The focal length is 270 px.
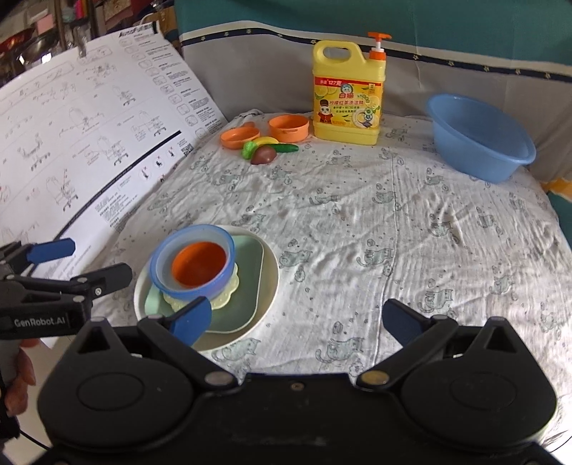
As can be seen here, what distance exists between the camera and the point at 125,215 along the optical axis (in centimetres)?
45.7

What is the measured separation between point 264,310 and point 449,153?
1.535ft

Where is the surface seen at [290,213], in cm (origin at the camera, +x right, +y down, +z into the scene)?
(-0.8, -3.5, 40.1)

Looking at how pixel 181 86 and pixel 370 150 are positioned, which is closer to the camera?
pixel 370 150

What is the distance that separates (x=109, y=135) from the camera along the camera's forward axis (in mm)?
458

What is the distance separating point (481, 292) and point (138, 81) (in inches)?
33.94

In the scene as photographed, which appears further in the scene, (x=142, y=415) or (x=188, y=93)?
(x=188, y=93)

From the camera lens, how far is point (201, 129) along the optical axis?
67.9cm

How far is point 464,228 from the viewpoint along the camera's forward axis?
1.190 ft

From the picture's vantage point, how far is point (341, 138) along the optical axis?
55.2cm

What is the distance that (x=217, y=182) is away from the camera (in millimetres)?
479

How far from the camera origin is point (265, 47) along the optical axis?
0.59 meters

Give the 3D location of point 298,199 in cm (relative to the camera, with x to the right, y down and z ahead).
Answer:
(0.4, -5.9, 42.6)

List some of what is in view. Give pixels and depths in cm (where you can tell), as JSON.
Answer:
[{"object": "small orange dish", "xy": [240, 137]}, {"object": "detergent jug", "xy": [349, 93], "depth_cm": 47.5}, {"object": "orange cup", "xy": [288, 127]}]

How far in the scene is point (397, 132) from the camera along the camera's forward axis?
0.56m

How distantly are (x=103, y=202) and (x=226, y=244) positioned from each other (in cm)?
34.0

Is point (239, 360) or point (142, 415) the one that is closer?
point (142, 415)

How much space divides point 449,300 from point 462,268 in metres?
0.06
